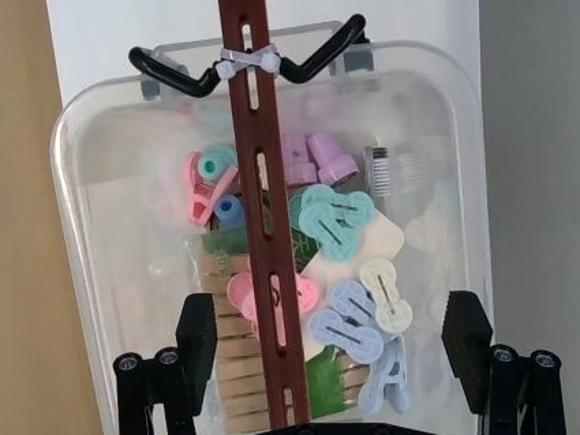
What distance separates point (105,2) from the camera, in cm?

38.4 cm

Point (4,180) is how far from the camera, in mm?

443 mm

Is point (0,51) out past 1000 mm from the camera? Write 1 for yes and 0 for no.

0

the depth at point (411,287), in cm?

39.6 cm

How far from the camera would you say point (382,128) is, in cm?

38.5 cm

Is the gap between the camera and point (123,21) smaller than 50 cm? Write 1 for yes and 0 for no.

1

